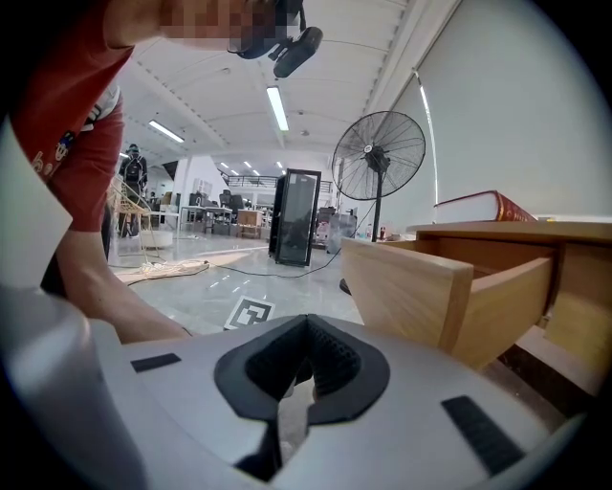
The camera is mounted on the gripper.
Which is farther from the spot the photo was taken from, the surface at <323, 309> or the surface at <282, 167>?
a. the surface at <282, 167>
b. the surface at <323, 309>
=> a
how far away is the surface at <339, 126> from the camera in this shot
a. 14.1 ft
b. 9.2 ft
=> b
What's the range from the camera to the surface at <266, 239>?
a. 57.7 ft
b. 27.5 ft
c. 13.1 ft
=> c
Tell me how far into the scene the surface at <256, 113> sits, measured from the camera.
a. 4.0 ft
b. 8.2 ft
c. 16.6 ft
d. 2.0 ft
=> b
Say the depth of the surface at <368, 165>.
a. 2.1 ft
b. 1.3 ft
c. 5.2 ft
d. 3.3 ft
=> d
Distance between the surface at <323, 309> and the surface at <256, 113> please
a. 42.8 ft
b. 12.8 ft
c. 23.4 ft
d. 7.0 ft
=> b
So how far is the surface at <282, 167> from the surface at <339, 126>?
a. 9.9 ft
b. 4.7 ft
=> a
